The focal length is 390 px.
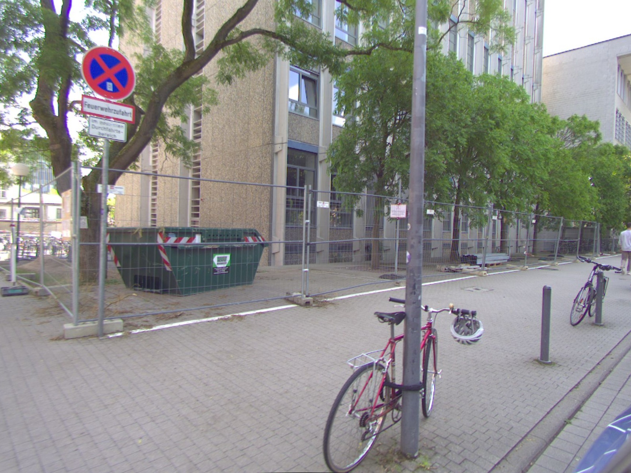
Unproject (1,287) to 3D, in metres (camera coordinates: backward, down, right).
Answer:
(-8.42, 1.08, -6.88)

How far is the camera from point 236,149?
60.7ft

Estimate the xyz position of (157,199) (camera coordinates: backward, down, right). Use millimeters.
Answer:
(-25111, -2322, -10214)

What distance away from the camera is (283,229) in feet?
53.9

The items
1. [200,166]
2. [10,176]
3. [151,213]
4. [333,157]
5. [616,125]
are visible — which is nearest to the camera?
[333,157]

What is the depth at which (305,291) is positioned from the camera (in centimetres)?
776

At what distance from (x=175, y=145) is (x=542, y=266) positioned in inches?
562

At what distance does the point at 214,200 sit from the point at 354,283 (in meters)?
12.7

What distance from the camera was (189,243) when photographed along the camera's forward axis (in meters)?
7.08

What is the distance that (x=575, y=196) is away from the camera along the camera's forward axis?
1847 centimetres

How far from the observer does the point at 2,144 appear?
48.8ft

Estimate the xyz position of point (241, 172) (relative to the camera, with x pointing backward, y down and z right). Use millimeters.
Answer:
(-18209, -2907, -3455)

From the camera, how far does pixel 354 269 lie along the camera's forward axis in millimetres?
12555

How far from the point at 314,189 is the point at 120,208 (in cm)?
2819

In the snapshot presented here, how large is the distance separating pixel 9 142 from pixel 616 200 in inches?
1294

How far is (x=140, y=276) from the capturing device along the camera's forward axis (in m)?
7.49

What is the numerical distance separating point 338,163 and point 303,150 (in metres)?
6.33

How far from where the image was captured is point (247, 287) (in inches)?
318

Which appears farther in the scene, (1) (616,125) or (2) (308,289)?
(1) (616,125)

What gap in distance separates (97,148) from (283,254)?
854cm

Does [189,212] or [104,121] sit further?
[189,212]

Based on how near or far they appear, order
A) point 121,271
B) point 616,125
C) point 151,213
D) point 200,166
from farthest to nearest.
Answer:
point 616,125, point 151,213, point 200,166, point 121,271

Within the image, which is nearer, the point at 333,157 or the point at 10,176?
the point at 333,157
